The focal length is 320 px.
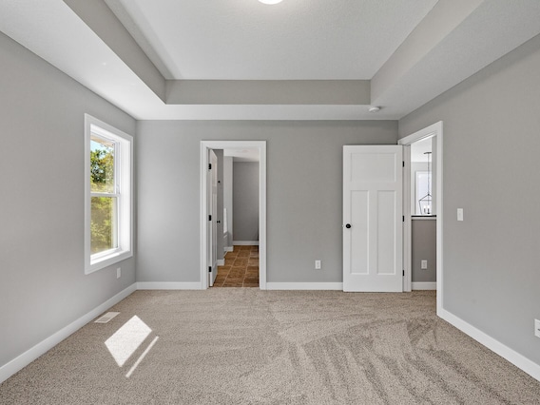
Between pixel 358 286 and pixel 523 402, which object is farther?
pixel 358 286

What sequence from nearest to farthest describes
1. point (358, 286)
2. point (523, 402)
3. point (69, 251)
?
1. point (523, 402)
2. point (69, 251)
3. point (358, 286)

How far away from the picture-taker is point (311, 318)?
330 centimetres

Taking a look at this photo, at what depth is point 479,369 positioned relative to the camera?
2.29m

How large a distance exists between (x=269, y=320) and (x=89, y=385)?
64.9 inches

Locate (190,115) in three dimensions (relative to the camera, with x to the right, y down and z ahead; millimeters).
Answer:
(-1036, -1138, 4135)

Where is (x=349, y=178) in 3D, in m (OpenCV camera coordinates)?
(1.07, -0.33, 4.24)

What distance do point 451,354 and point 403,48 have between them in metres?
2.62

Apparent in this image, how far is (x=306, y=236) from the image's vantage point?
14.4 ft

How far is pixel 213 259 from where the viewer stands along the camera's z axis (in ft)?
15.8

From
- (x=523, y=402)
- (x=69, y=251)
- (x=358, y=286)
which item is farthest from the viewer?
(x=358, y=286)

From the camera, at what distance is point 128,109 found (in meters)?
3.89

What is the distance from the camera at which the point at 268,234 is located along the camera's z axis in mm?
4383

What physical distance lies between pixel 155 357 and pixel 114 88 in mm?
2534

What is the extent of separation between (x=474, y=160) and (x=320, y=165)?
1.93 metres

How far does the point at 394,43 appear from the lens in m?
2.83

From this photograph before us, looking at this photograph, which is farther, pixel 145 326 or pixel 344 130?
pixel 344 130

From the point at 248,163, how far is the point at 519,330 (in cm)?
750

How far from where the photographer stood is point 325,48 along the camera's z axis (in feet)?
9.53

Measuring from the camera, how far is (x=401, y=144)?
4272 millimetres

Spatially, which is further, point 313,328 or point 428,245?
point 428,245

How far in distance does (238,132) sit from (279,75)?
3.64 feet

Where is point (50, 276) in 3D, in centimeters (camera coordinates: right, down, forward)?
(-183, 61, 265)
